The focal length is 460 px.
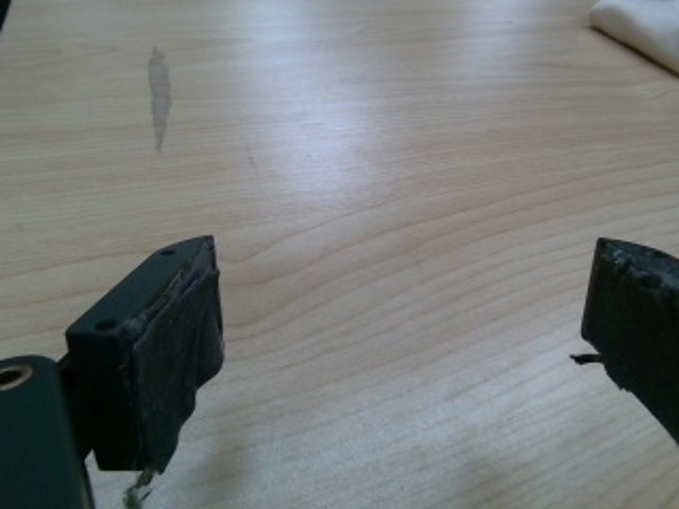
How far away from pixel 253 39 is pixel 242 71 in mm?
37

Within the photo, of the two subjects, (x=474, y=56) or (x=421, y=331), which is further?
(x=474, y=56)

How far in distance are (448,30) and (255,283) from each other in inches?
8.95

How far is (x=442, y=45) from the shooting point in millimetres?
273

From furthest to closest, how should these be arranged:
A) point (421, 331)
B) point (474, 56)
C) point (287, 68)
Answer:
1. point (474, 56)
2. point (287, 68)
3. point (421, 331)

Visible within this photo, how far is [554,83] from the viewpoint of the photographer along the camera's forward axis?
0.250 meters

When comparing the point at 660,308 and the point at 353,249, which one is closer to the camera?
the point at 660,308

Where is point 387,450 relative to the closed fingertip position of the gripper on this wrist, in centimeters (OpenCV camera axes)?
(-0.2, 4.2, 0.1)

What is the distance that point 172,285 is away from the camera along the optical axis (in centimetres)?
7.7

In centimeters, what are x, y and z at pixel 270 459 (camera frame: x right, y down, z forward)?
(-1.7, 5.0, 11.2)

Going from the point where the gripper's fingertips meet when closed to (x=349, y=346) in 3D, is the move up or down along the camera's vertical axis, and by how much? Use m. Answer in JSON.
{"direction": "down", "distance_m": 0.019}

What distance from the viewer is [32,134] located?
19.0 centimetres

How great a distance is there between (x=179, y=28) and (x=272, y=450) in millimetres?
243

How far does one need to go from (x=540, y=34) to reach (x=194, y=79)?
22.1 centimetres

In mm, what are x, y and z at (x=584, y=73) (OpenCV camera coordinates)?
(143, -106, 262)

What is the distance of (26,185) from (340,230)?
0.378 ft

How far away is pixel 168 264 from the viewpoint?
0.084 meters

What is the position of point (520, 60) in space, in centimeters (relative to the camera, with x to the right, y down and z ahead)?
(10.7, -11.5, 26.8)

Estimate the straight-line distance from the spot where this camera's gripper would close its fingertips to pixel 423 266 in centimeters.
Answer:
4.5

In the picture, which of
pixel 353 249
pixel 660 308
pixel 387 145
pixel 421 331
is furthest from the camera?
pixel 387 145

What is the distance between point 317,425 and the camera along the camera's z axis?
11.8cm

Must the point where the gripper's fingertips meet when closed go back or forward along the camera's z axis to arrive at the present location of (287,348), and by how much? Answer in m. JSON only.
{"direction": "forward", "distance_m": 0.019}

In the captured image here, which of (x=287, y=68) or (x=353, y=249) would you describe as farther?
(x=287, y=68)

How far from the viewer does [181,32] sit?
10.21 inches

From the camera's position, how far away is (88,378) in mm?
66

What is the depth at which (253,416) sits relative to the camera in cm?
11.8
